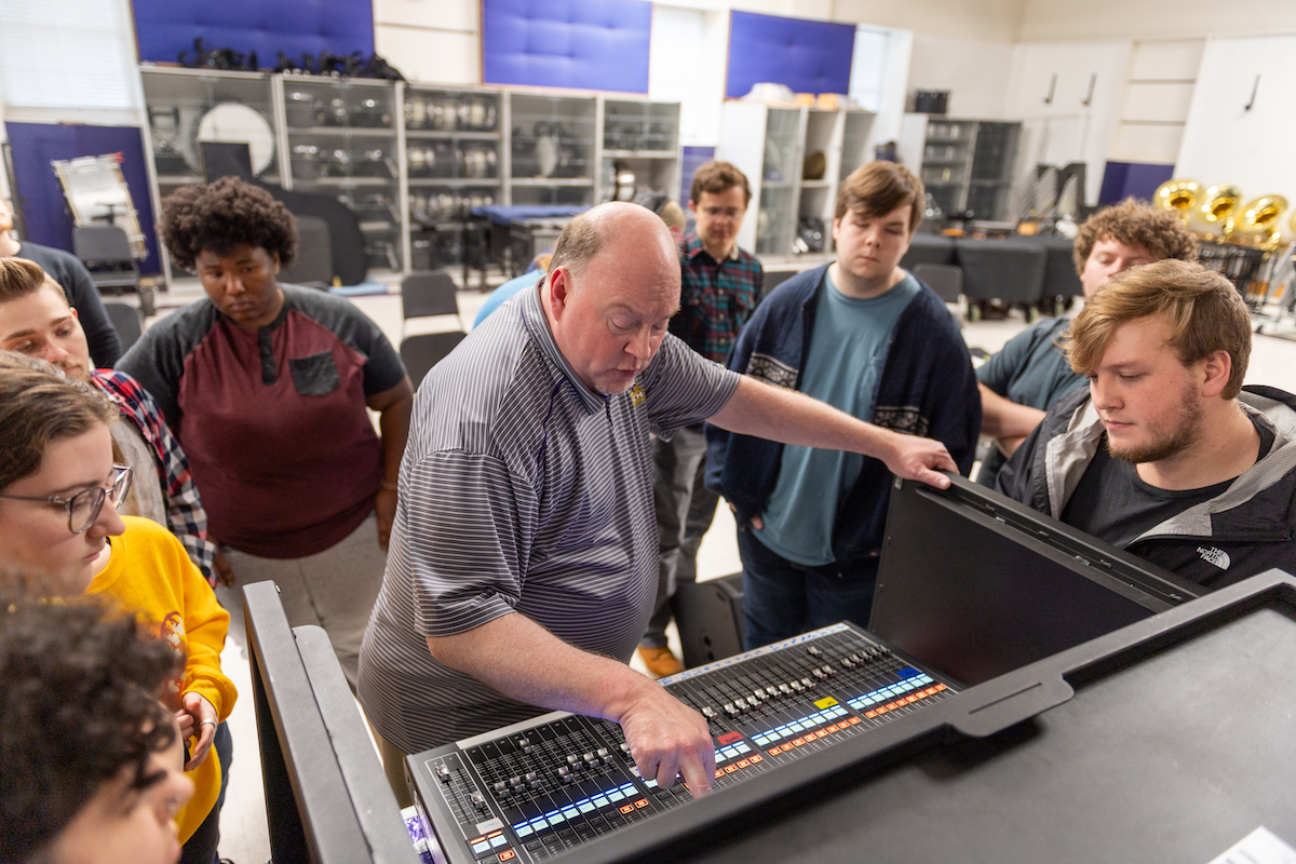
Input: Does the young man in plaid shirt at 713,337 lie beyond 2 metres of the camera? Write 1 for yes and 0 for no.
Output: 1
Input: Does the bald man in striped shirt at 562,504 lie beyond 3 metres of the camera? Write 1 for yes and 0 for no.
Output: 0
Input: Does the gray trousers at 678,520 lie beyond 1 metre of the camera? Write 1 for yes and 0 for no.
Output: 1
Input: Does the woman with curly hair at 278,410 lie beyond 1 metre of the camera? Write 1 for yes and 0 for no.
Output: 1
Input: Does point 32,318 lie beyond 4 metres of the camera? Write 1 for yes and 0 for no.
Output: 0
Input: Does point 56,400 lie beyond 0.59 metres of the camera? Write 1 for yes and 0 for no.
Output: 1
